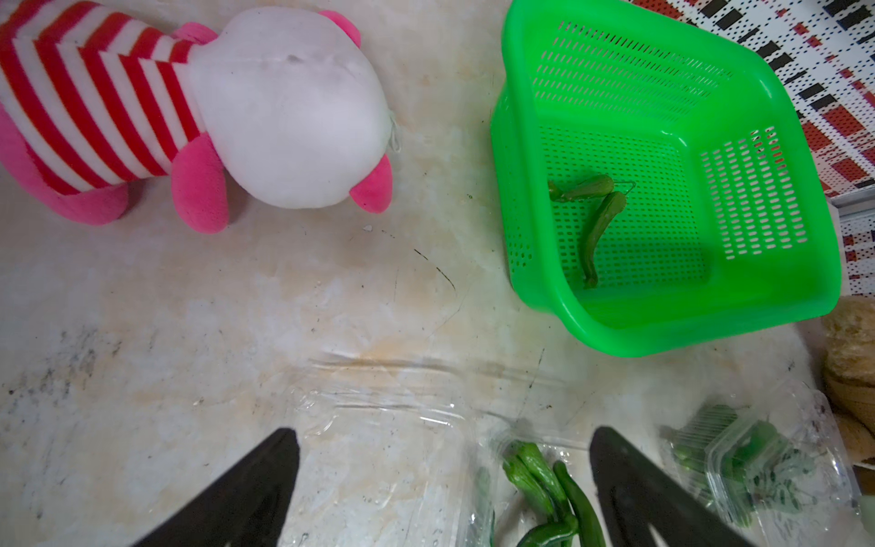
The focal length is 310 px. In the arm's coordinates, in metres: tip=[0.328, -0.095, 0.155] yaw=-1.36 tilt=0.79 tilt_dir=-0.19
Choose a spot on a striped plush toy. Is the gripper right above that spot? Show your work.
Striped plush toy: pixel (126, 103)
Going straight down, the gripper lands at: (371, 391)
Offset right in the picture: about -0.134 m
Offset up in the picture: about 0.135 m
Picture right, in the arm's axes = (cos(yaw), sin(yaw)) = (cos(-1.36), sin(-1.36)) = (0.209, -0.978)
Picture up, in the arm's axes = (-sin(yaw), cos(yaw)) = (0.978, 0.209)
Move = offset right * picture right + offset up * picture up = -0.134 * (0.209, -0.978) + 0.135 * (0.978, 0.209) = (0.104, 0.159) m
New position = tip + move = (0.328, -0.095) + (0.104, 0.159) = (0.432, 0.064) m
Length of the move = sqrt(0.104^2 + 0.159^2) = 0.190 m
Lined up (within 0.02 m)? 0.190 >= 0.02, so no
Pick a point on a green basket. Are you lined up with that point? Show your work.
Green basket: pixel (639, 99)
Going straight down, the gripper lands at: (371, 391)
Offset right in the picture: about 0.278 m
Offset up in the picture: about 0.284 m
Picture right, in the arm's axes = (cos(yaw), sin(yaw)) = (cos(-1.36), sin(-1.36)) = (0.209, -0.978)
Picture up, in the arm's axes = (-sin(yaw), cos(yaw)) = (0.978, 0.209)
Move = offset right * picture right + offset up * picture up = 0.278 * (0.209, -0.978) + 0.284 * (0.978, 0.209) = (0.336, -0.213) m
New position = tip + move = (0.328, -0.095) + (0.336, -0.213) = (0.664, -0.308) m
Length of the move = sqrt(0.336^2 + (-0.213)^2) = 0.398 m
Lined up (within 0.02 m)? 0.398 >= 0.02, so no
